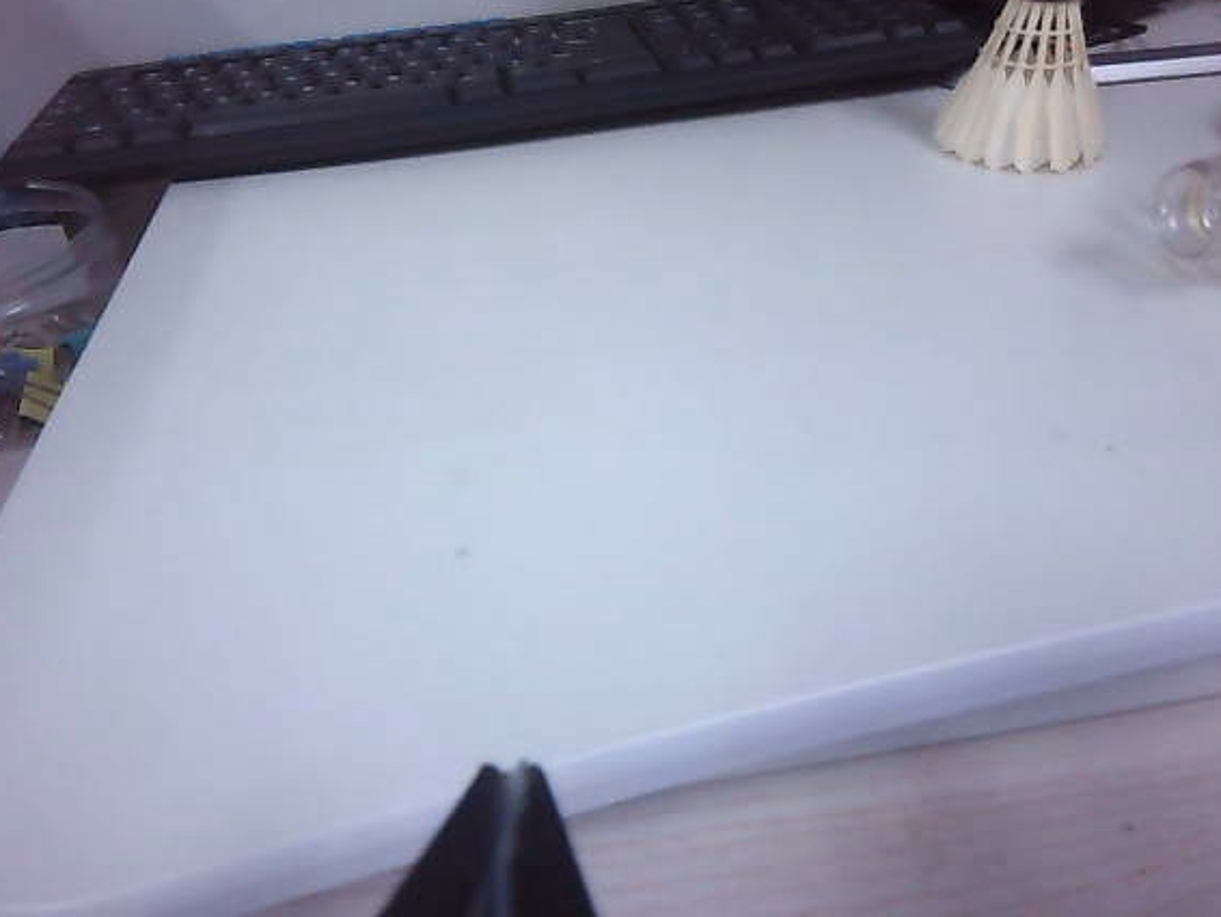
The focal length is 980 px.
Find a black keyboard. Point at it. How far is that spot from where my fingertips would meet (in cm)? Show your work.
Where the fingertips would meet: pixel (515, 794), depth ≈ 9.5 cm
Black keyboard: pixel (488, 74), depth ≈ 44.5 cm
Ahead = object depth - fingertip depth = 44.5 - 9.5 = 35.0 cm
Right of the fingertips ≈ -4.6 cm
Down from the fingertips ≈ -18.6 cm
Straight-line distance = √(ahead² + right² + down²) = √(35.0² + (-4.6)² + (-18.6)²) = 39.9 cm
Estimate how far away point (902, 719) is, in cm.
20.1
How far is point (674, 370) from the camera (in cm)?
29.4
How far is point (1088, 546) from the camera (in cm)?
22.7
